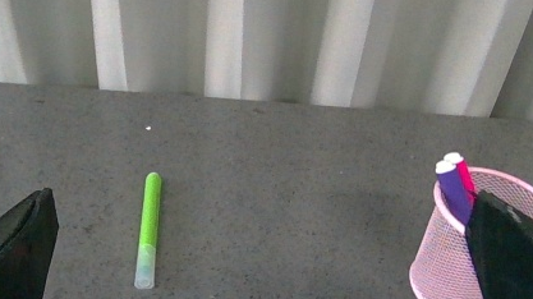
* **tool-frame planar end effector move to the green marker:** Left: 6.3 centimetres and down: 26.0 centimetres
* **remaining end effector advance to the green marker:** 24.0 centimetres
